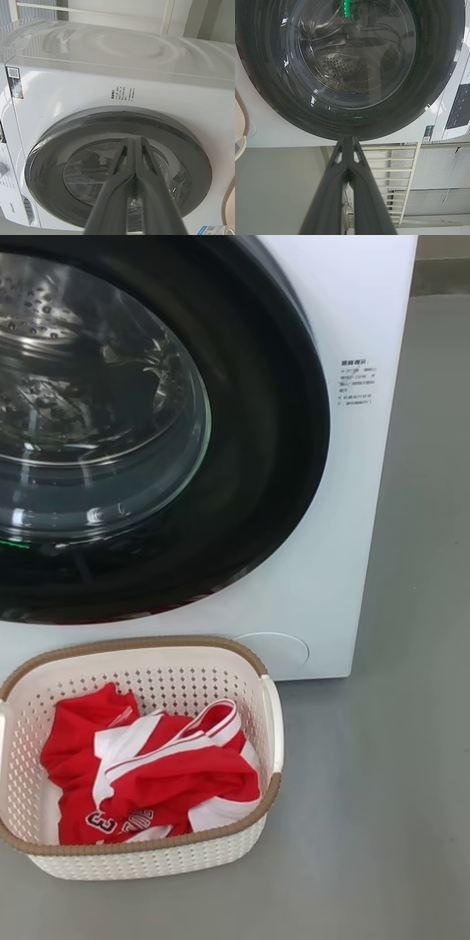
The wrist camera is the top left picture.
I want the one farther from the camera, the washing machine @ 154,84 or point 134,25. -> point 134,25
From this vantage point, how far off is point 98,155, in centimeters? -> 55.0
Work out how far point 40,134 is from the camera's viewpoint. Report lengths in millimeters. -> 508
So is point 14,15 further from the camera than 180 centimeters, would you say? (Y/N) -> N
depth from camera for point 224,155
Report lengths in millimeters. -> 515
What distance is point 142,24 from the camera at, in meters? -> 1.300
